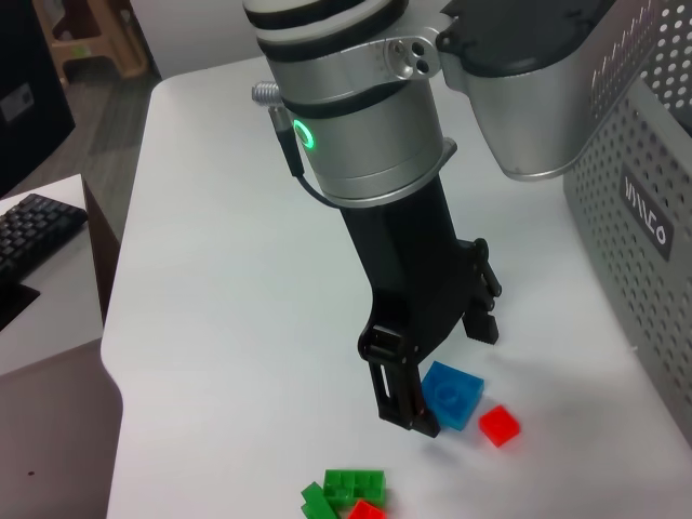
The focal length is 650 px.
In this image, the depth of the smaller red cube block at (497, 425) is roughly 13.9 inches.
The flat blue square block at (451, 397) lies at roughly 14.5 inches from the camera.
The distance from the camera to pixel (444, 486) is 13.5 inches.
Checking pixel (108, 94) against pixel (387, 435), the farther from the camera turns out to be pixel (108, 94).
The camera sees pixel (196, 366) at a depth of 17.0 inches.
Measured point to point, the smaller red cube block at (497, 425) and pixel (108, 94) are 96.4 inches apart.
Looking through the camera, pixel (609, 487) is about 12.9 inches away.
